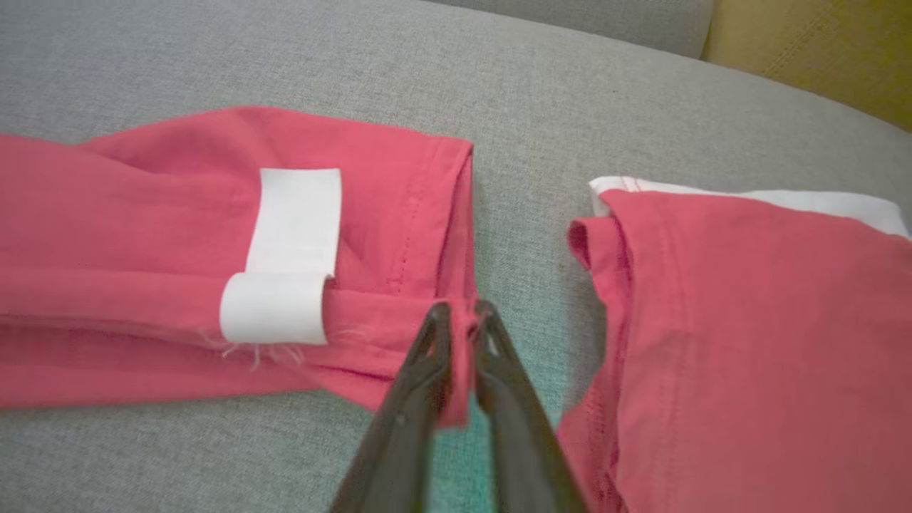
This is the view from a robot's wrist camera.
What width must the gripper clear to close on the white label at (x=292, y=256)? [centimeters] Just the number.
2.8
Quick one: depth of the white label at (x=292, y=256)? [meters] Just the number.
0.108
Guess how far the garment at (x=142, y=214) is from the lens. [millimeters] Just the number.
115
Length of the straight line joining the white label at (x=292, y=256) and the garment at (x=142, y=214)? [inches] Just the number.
2.3
